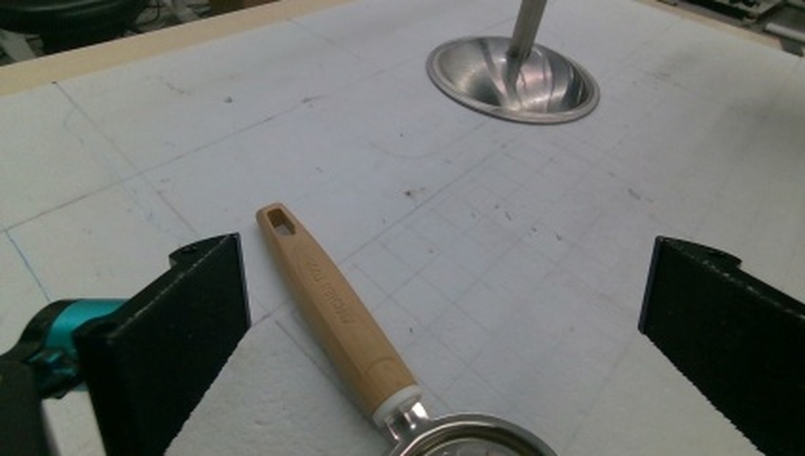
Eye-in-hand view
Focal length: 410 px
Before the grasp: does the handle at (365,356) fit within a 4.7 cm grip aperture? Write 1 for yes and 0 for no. 1
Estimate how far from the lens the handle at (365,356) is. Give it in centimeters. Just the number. 15.5
